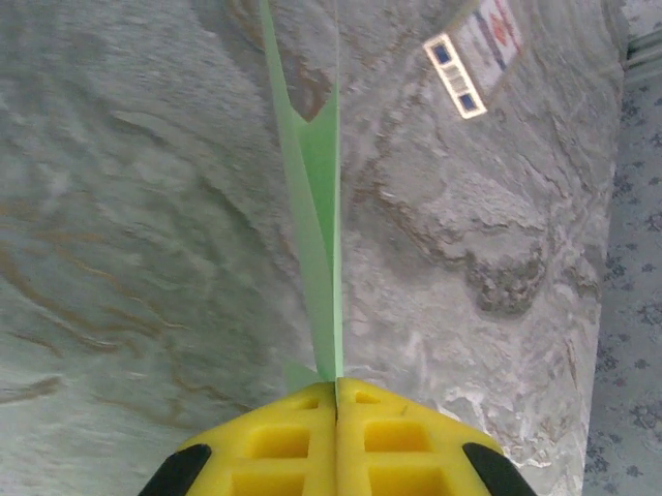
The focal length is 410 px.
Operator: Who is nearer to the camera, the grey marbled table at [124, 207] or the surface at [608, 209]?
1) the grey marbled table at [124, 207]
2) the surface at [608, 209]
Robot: 1) the grey marbled table at [124, 207]
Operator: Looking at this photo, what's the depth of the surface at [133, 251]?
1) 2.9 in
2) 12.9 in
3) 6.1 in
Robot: 3) 6.1 in
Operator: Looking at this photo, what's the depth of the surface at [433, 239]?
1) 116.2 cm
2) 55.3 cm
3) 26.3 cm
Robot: 3) 26.3 cm
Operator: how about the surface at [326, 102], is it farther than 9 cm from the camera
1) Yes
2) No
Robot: 1) Yes
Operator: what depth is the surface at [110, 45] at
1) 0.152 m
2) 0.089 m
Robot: 1) 0.152 m
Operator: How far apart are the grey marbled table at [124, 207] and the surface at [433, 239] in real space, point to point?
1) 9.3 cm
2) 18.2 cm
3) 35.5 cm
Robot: 2) 18.2 cm
